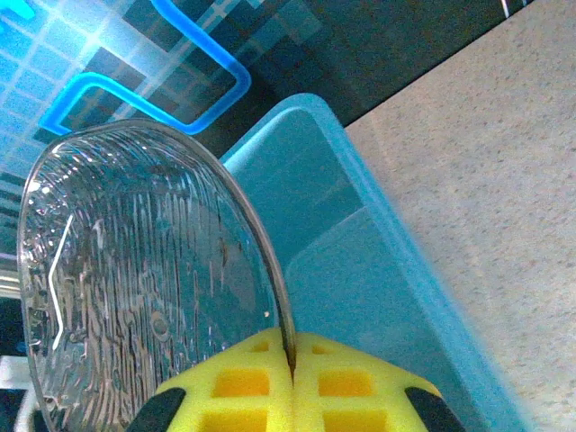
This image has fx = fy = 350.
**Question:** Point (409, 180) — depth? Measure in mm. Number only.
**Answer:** 411

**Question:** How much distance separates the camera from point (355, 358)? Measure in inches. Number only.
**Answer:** 2.9

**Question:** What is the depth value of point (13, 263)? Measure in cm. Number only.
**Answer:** 68.5

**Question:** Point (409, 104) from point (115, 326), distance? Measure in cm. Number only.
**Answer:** 41.3

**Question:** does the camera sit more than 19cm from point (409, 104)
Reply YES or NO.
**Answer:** YES

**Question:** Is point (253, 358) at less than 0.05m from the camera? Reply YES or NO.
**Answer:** NO

